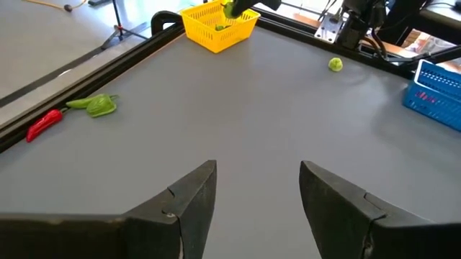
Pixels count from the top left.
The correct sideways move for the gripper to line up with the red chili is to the left.
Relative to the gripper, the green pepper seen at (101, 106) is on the left.
